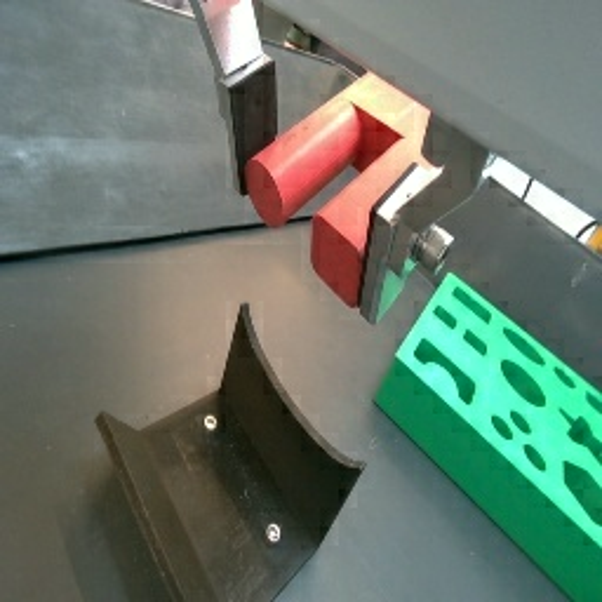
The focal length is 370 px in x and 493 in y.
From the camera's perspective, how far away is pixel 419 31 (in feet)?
0.23

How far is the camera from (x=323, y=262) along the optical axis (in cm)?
13.8

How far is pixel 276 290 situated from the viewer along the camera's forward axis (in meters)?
0.43

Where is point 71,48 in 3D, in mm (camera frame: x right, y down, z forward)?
(-218, -186, 356)

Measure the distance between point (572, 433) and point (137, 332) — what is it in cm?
46.1

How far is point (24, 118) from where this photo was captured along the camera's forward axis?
0.33 meters

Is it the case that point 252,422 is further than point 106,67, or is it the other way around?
point 106,67

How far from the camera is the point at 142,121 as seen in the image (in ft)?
1.31

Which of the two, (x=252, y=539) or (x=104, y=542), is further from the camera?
(x=252, y=539)

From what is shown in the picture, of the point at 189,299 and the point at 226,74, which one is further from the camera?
the point at 189,299

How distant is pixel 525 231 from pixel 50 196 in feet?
1.92

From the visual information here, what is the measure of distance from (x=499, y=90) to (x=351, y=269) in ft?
0.22

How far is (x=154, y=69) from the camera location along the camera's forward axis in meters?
0.41

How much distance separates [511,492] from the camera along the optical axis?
314mm

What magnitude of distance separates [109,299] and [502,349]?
42.8cm

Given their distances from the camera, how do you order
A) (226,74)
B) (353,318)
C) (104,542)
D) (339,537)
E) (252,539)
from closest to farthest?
1. (226,74)
2. (104,542)
3. (252,539)
4. (339,537)
5. (353,318)

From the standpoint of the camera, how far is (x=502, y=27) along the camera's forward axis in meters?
0.06

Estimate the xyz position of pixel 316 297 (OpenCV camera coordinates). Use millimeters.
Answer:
(27, -3, 452)

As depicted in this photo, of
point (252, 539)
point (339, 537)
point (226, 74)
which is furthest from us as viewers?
point (339, 537)

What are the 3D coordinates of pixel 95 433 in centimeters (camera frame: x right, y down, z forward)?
(-13.6, 6.8, 24.9)

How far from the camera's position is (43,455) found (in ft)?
0.75

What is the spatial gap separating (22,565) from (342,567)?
0.624 ft

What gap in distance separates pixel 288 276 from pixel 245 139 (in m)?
0.31
